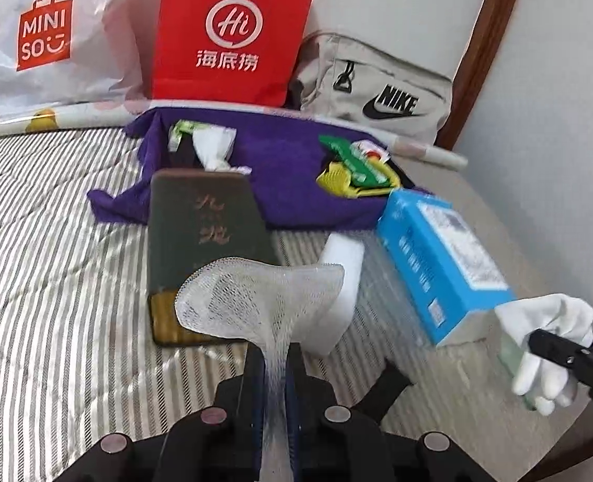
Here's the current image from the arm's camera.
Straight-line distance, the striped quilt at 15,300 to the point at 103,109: 0.29 meters.
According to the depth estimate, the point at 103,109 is 0.35 meters from the camera.
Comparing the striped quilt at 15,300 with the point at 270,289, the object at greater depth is the striped quilt at 15,300.
